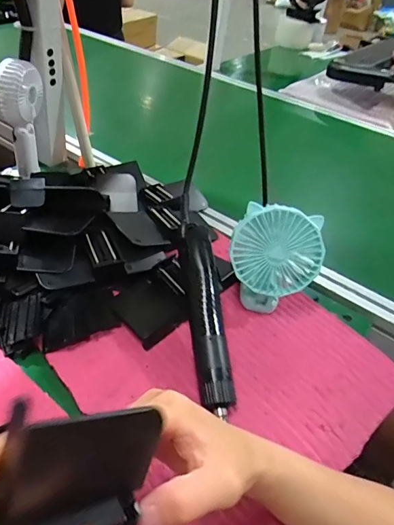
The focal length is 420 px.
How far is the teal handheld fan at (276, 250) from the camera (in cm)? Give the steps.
Opposite edges: (269, 204), (269, 313)
Actual span ≈ 12.4 cm
Span in pixels = 313 − 204 = 109 px
Distance from the camera = focal length × actual span / span in pixels = 420 × 12.4 / 109 = 47.8 cm
